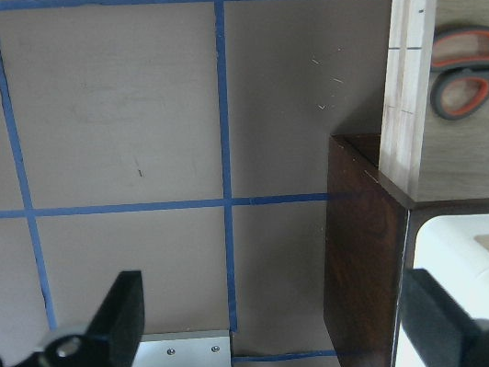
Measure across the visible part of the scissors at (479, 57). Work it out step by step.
Real size ~ 6.8 cm
Endpoints: (479, 26), (479, 108)
Size in pixels = 108 - 26 = 82 px
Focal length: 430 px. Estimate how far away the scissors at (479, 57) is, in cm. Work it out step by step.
Distance from the camera = focal length * real size / size in pixels = 430 * 6.8 / 82 = 35.7 cm
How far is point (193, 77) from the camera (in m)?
0.479
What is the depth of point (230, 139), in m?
0.500
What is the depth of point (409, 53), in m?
0.348
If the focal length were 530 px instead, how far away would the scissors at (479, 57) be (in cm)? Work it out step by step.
Distance from the camera = focal length * real size / size in pixels = 530 * 6.8 / 82 = 44.0 cm
